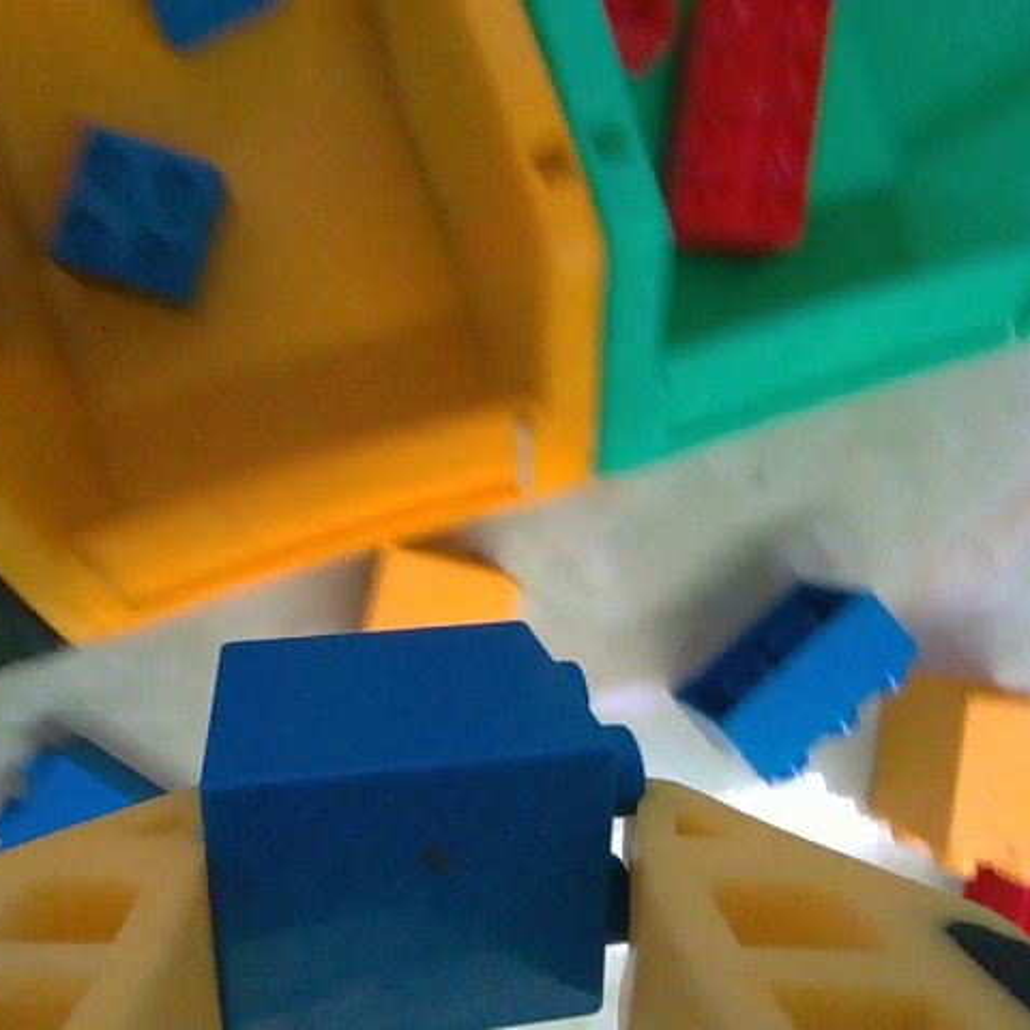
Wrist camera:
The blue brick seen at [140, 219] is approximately thirty-two millimetres in width.
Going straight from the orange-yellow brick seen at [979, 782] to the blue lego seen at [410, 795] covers one hundred eighty-one millimetres.
